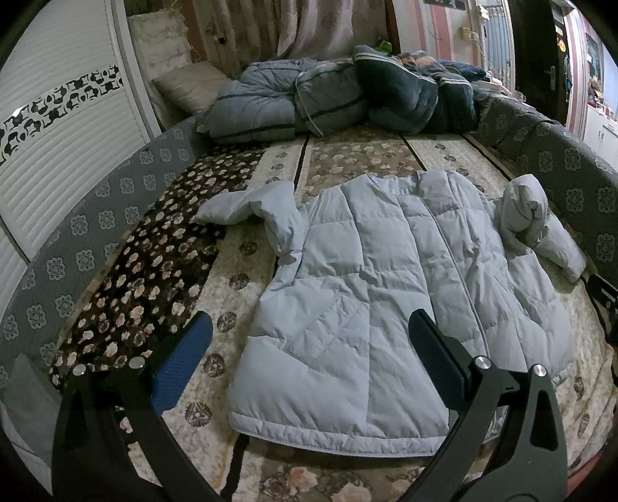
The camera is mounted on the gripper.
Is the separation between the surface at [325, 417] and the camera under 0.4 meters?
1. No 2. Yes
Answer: 2.
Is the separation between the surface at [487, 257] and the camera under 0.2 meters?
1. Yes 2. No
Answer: 2.
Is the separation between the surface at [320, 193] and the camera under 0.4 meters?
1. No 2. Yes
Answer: 1.
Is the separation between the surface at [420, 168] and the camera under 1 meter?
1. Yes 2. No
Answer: 1.
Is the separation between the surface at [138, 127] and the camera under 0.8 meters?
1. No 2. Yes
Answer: 1.
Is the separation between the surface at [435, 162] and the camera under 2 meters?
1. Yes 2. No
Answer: 1.
